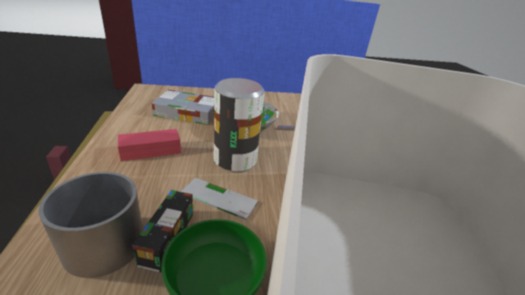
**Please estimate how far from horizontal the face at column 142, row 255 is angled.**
90 deg

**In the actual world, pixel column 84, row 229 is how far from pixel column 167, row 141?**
8 in

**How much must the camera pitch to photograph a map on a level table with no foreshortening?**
58 deg

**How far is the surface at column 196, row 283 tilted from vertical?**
90 deg

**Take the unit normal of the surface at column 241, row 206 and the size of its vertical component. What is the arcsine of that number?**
90 deg

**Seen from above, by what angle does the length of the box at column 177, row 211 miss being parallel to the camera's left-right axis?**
80 deg

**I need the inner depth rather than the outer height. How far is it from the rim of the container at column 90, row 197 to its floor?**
2 in

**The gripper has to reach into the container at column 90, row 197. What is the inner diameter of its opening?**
3 in

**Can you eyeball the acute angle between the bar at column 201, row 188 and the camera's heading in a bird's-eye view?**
71 deg

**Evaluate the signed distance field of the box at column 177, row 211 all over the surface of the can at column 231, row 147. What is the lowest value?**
4 in

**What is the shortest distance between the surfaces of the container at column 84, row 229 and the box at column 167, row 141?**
4 in

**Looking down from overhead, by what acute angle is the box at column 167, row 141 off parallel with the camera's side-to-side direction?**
23 deg

